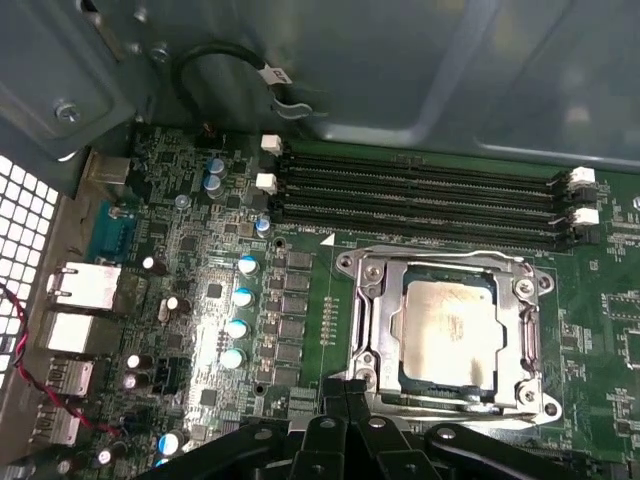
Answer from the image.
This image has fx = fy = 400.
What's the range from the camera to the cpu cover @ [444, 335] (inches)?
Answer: about 6.7 in
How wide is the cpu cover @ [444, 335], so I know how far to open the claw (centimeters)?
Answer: about 4.6 cm
